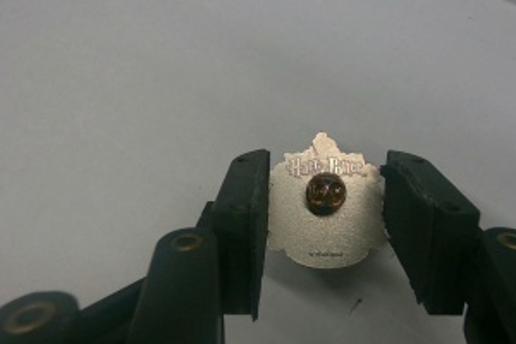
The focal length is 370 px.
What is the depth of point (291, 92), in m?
0.141
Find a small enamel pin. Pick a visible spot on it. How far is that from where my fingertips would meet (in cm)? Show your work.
Where the fingertips would meet: at (322, 186), depth ≈ 11.2 cm
Small enamel pin: at (325, 229), depth ≈ 9.3 cm
Forward = object depth - fingertip depth = 9.3 - 11.2 = -1.9 cm
Right of the fingertips ≈ -0.1 cm
Down from the fingertips ≈ 0.9 cm
Total distance = √(forward² + right² + down²) = √((-1.9)² + (-0.1)² + 0.9²) = 2.1 cm
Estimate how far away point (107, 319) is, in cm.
6.0
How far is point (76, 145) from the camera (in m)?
0.138
